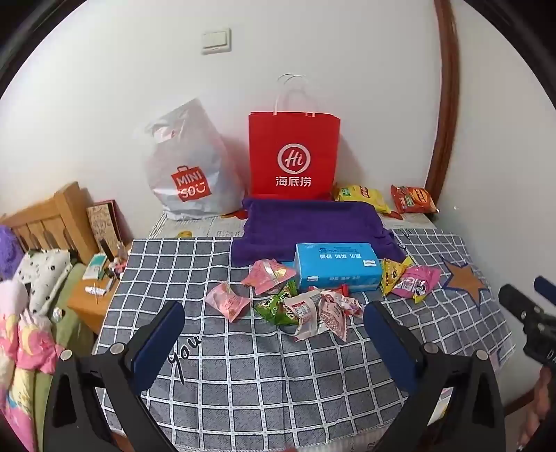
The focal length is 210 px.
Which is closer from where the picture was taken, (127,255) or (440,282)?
(440,282)

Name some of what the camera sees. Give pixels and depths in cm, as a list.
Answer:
- blue tissue box [337,266]: 35.9 cm
- snack packets [295,309]: 30.1 cm

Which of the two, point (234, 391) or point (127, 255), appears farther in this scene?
point (127, 255)

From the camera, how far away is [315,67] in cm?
45.7

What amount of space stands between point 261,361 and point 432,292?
37.6cm

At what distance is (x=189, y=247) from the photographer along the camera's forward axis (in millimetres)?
464

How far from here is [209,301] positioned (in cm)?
35.4

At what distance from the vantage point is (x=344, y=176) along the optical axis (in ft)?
2.212

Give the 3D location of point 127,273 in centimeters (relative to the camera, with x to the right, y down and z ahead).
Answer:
(-32.9, 7.2, 39.5)

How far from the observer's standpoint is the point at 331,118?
1.479 feet

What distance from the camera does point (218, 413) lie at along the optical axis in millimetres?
211

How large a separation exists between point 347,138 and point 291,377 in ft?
2.155

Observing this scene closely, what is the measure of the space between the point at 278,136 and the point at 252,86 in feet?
0.634

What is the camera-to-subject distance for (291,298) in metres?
0.316

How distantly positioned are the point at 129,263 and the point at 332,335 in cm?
45.4

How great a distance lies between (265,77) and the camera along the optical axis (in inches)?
18.63

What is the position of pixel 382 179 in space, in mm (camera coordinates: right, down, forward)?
(393, -226, 682)

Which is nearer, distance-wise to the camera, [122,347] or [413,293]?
[122,347]
